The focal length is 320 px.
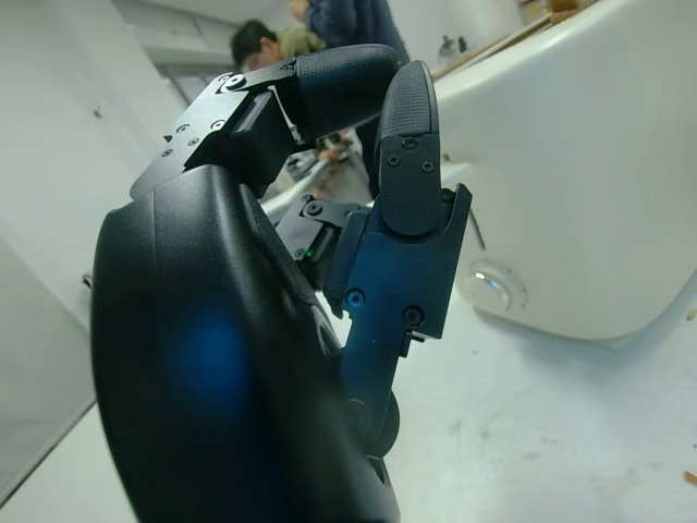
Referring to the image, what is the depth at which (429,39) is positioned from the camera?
310.6 cm

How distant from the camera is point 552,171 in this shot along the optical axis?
0.487 feet

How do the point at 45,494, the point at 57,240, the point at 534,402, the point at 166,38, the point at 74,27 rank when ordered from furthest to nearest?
the point at 166,38, the point at 74,27, the point at 57,240, the point at 45,494, the point at 534,402

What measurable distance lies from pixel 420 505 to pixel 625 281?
6.23 inches

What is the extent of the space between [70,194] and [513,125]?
2115 mm

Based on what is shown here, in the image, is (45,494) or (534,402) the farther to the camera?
(45,494)

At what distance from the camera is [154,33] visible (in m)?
2.654

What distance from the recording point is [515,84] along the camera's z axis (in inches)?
5.41

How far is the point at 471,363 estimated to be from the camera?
0.755 feet

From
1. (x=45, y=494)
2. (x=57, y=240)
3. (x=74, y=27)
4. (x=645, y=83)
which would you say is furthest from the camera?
(x=74, y=27)

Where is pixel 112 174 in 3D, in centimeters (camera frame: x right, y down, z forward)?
(-132.9, -45.7, 188.7)

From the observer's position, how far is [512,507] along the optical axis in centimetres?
15.0

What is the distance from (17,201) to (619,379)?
6.847ft

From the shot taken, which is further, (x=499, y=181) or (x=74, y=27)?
(x=74, y=27)

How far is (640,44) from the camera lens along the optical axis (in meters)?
0.134

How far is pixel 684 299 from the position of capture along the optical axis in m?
0.187

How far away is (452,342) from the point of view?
25.3 centimetres

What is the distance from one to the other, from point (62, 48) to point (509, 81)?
8.857 ft

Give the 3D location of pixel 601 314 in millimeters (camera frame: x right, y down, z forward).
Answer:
(142, 33, 175)

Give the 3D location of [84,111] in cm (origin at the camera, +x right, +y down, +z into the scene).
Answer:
(-149.5, -82.7, 187.3)

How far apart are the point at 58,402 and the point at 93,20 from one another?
2376 mm

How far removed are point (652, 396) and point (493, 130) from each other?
0.505ft

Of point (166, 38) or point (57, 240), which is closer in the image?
point (57, 240)
